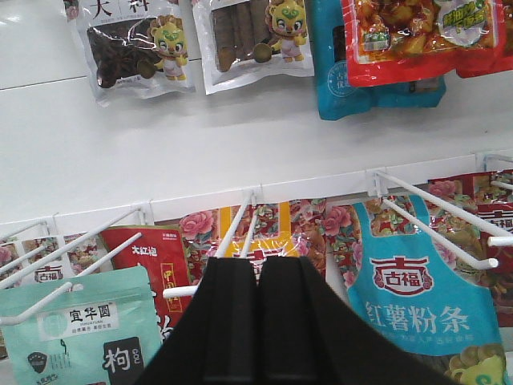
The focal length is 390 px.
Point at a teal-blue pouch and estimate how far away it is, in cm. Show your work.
Location: (97, 336)
Edges: (7, 347), (155, 321)
Size in the image = sqrt((155 - 7)^2 + (347 - 321)^2) = 150 px
Real size ≈ 13.3 cm
Distance = focal length * real size / size in the image = 390 * 13.3 / 150 = 34.6 cm
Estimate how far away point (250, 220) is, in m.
0.513
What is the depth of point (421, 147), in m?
0.537
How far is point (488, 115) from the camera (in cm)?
52.7
